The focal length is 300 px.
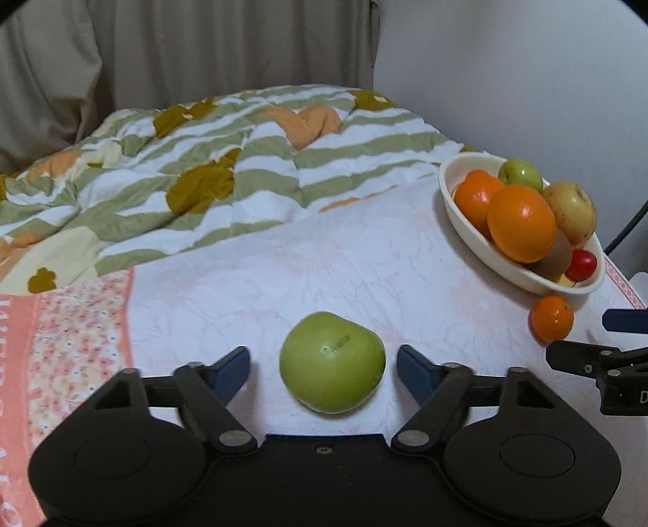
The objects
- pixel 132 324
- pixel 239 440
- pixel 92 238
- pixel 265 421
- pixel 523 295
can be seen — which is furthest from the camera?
pixel 92 238

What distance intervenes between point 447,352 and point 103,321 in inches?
9.66

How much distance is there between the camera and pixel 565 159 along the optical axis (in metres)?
0.579

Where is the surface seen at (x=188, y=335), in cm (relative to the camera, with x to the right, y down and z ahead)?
(-8.8, 3.4, 18.0)

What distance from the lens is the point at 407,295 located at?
0.209 meters

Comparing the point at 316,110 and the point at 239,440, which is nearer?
the point at 239,440

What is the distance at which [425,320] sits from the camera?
19.7 cm

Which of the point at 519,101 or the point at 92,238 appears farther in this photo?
the point at 519,101

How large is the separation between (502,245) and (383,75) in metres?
1.238

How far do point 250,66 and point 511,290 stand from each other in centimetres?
126.6

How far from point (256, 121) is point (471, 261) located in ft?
2.221

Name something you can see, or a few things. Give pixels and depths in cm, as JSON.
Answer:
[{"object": "bowl", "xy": [450, 204], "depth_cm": 22.5}, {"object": "green apple", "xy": [332, 360], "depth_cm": 13.1}, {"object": "rumpled green-striped quilt", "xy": [202, 162], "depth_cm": 62.1}, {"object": "pale flowered cloth", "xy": [324, 263], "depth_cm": 22.2}]

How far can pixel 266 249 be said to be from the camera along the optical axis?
23.5 centimetres

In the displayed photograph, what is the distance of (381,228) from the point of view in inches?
9.85

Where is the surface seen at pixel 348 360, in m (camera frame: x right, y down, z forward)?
(0.011, 0.035, 0.132)

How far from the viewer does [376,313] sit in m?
0.198

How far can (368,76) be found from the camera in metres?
1.116

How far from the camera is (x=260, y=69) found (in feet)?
3.351
